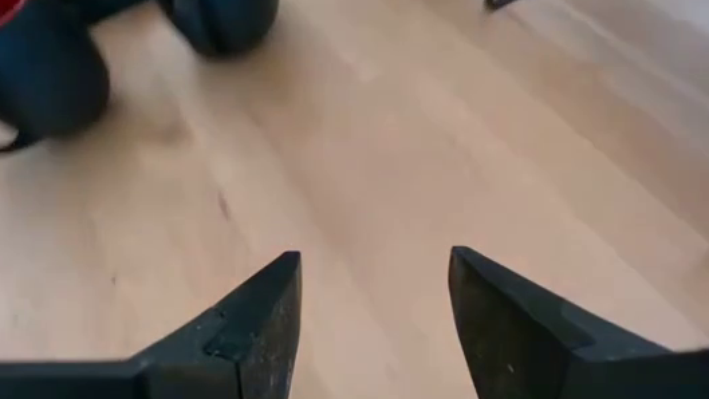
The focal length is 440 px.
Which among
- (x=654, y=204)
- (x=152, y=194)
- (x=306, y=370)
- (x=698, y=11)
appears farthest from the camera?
(x=698, y=11)

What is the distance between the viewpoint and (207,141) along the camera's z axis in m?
0.342

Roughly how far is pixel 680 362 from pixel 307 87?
34.0cm

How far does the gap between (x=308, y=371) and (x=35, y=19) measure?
0.299 meters

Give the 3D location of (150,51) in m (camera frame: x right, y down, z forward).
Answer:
(-0.196, -0.143, 0.407)

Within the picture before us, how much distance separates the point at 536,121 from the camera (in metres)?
0.319

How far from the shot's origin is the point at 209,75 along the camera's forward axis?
0.381 m

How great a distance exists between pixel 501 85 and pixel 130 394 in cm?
34.8

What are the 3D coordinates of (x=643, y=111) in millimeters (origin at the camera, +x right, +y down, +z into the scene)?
(203, -62, 313)

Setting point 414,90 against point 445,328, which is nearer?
point 445,328

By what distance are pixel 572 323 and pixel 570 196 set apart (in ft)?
0.791

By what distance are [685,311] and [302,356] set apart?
21.3 cm

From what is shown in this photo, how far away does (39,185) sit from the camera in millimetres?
338

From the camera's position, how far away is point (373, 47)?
0.376 metres

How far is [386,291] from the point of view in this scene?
0.267 meters

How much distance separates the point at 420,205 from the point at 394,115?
81mm

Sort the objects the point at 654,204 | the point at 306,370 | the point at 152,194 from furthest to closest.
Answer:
the point at 152,194, the point at 654,204, the point at 306,370

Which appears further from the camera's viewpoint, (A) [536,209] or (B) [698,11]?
(B) [698,11]

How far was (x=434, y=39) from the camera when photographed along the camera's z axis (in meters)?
0.372

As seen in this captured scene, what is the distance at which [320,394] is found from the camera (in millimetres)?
241

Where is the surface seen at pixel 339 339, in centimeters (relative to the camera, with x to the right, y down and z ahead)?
(-0.9, 8.2, 25.5)

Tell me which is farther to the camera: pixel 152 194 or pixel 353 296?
pixel 152 194

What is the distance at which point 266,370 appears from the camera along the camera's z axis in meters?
0.071
